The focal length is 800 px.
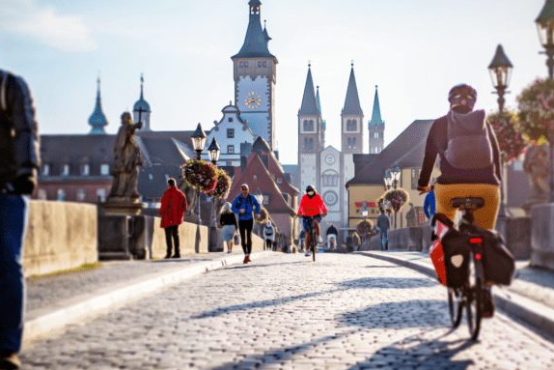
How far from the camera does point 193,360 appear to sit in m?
5.62

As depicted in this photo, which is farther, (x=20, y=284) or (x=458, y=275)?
(x=458, y=275)

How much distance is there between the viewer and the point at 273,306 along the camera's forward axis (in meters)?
8.93

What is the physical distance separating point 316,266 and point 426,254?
15.6ft

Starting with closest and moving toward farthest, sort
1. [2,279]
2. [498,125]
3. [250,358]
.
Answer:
[2,279] < [250,358] < [498,125]

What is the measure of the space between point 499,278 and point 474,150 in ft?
3.46

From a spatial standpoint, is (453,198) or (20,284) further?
(453,198)

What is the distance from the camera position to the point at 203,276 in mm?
13916

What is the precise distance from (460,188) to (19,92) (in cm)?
340

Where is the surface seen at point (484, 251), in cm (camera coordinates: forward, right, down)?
(593, 155, 50)

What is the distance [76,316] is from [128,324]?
498 mm

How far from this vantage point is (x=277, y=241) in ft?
226

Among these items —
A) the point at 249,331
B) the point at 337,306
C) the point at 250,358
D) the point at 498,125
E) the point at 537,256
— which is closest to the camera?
the point at 250,358

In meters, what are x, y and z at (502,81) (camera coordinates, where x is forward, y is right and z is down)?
(17.13, 4.88, -2.23)

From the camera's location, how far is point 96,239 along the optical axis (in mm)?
14322

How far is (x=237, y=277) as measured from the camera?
44.8ft

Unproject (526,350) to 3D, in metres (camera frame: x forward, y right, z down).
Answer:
(5.91, 1.86, 1.23)

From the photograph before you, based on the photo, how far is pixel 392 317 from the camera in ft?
25.9

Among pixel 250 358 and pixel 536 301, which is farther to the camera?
pixel 536 301

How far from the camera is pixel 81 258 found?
42.5 ft

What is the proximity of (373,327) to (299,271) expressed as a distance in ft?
27.1

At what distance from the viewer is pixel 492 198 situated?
20.7 ft

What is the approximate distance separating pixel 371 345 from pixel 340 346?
245 millimetres
